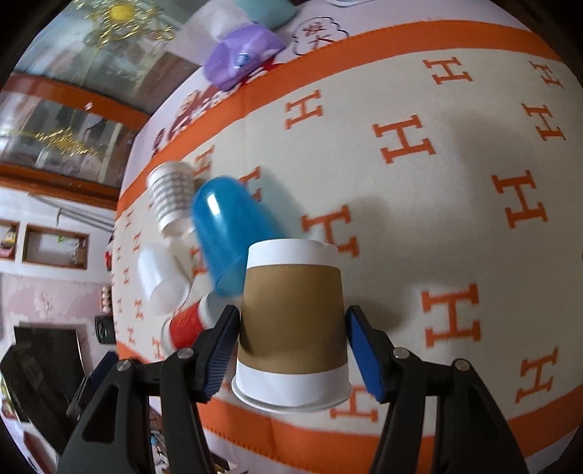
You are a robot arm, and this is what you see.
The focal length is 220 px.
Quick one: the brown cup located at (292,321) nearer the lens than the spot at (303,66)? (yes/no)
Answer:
yes
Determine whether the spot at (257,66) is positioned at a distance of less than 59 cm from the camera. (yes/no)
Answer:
yes
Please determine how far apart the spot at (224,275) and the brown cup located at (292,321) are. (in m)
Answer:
Around 0.081 m, point to point.
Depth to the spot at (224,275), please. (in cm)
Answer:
Looks like 15.9 cm.
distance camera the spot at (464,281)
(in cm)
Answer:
Around 12.4 cm.
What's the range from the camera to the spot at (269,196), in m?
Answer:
Around 0.222 m.
